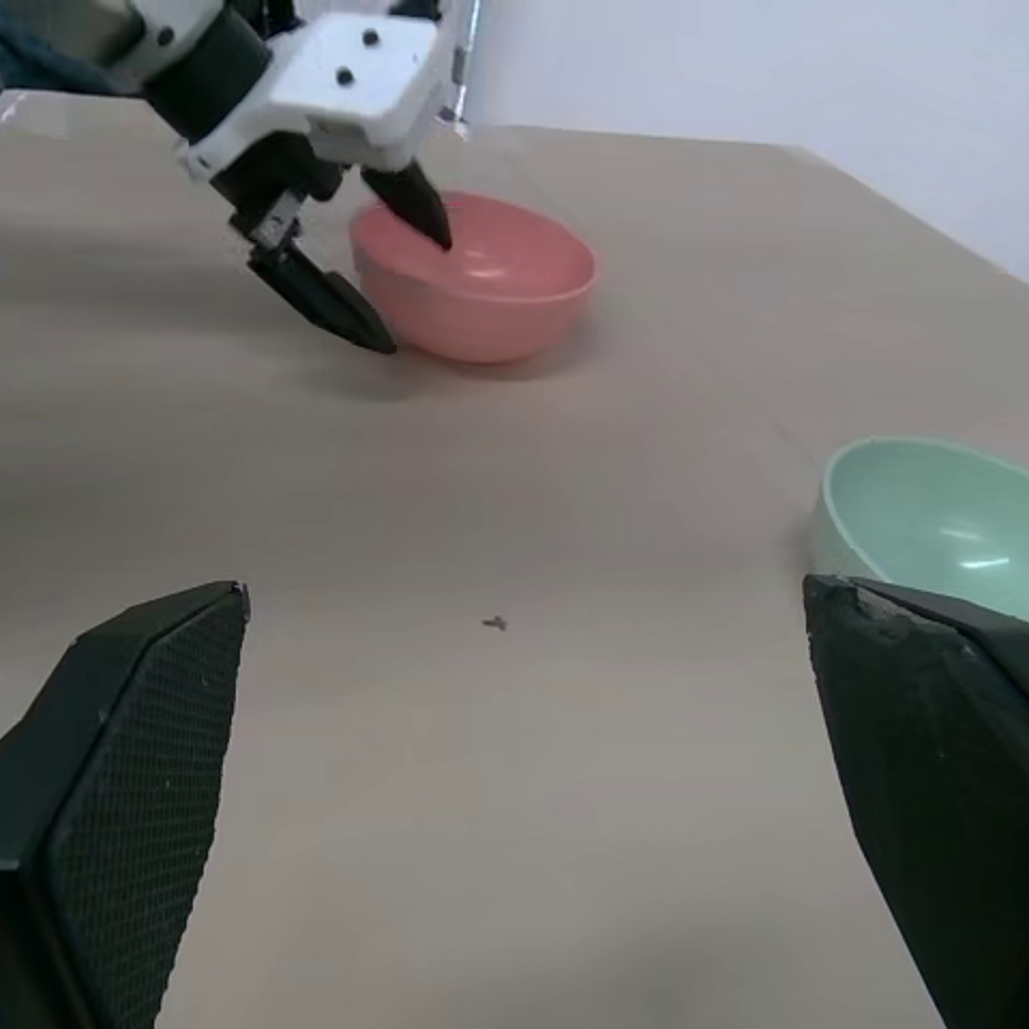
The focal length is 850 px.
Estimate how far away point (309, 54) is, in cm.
29.0
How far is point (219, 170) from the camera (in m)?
0.345
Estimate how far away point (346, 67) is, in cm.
28.5
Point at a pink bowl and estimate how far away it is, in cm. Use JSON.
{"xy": [496, 266], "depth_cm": 49.2}
